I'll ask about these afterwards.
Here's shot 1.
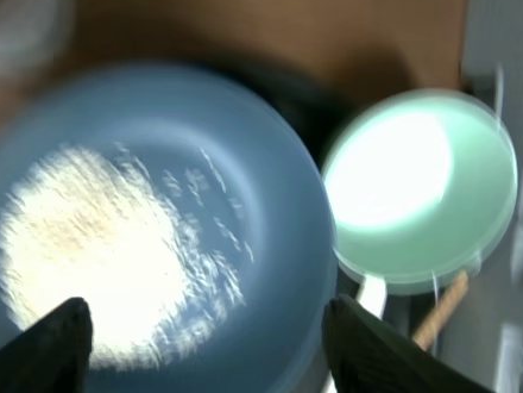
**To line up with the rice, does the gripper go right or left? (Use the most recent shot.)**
left

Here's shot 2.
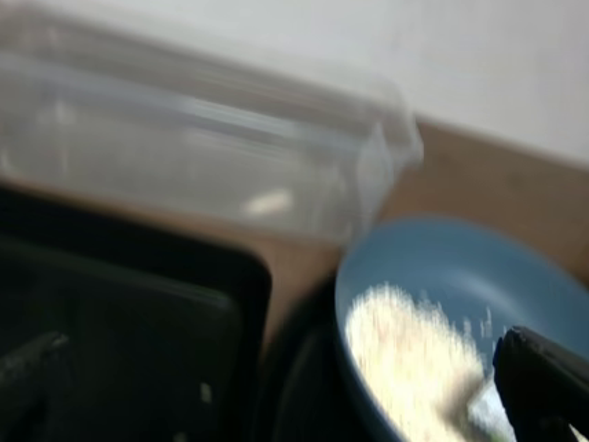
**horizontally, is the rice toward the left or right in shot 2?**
right

